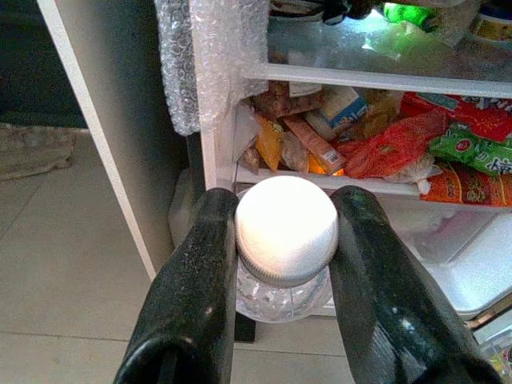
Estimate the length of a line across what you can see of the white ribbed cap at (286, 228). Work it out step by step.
True size ≈ 3.0 cm
Opposite edges: (286, 176), (286, 286)
Size in pixels = 286 − 176 = 110 px
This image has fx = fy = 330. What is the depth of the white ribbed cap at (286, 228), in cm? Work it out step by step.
Distance = focal length × true size ÷ size in pixels = 330 × 3.0 ÷ 110 = 9.0 cm
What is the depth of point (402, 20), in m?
0.661
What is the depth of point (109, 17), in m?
0.444
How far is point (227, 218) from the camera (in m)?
0.082
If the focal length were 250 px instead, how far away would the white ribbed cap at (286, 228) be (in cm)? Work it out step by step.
Distance = focal length × true size ÷ size in pixels = 250 × 3.0 ÷ 110 = 6.8 cm
